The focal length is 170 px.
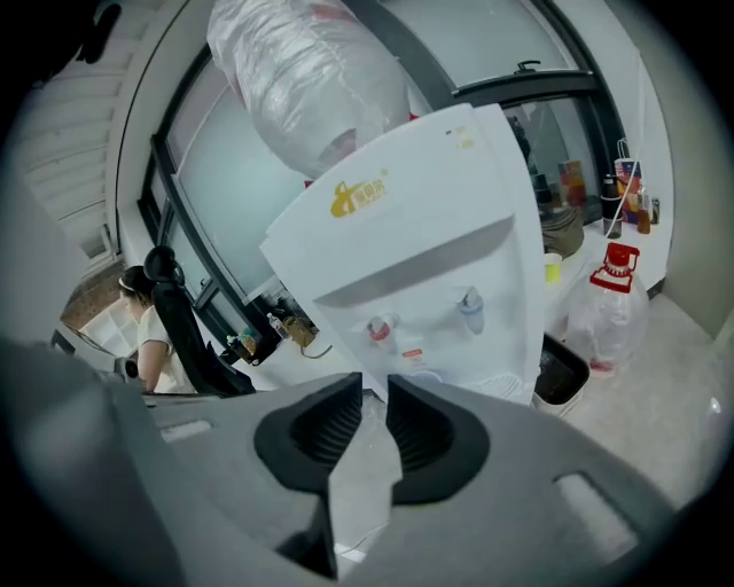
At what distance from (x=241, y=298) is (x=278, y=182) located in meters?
0.934

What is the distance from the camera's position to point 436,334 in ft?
0.810

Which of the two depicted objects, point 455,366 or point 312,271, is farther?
point 455,366

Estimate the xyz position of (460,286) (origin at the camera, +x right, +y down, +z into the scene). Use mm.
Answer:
(112, -5, 201)

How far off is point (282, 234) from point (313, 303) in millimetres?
95

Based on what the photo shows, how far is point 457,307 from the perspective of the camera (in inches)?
8.57

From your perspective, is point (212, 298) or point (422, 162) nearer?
point (422, 162)

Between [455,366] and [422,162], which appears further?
[455,366]

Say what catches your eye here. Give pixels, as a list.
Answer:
- dispenser (423, 252)

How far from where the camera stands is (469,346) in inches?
9.55

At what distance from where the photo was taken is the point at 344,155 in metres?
0.194

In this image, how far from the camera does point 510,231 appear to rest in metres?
0.137

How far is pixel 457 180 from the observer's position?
0.120 m

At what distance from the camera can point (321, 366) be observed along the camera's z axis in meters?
0.791

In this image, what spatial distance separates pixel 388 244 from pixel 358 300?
0.108 metres

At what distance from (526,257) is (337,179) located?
0.200 meters

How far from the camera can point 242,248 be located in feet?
3.308

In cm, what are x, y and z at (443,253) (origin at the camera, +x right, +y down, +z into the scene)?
(8.0, -4.0, 18.1)
